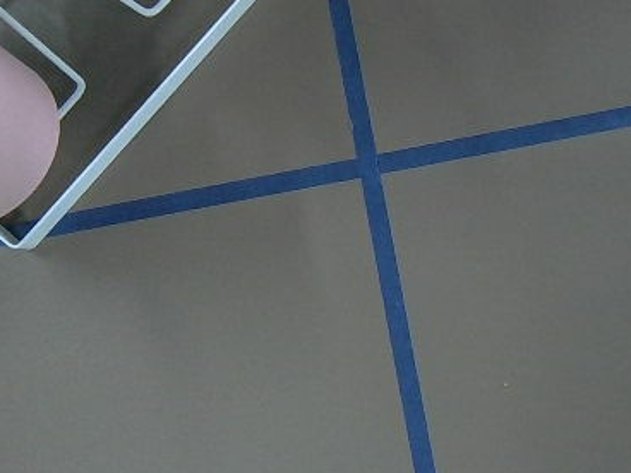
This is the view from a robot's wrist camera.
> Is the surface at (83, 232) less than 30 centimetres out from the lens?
no
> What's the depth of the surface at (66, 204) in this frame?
40.7 centimetres
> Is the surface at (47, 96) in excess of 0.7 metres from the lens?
no
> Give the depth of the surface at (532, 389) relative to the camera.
37.0 centimetres
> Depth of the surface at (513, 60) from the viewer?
38.1 centimetres
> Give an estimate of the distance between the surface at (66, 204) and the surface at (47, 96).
7.6 centimetres
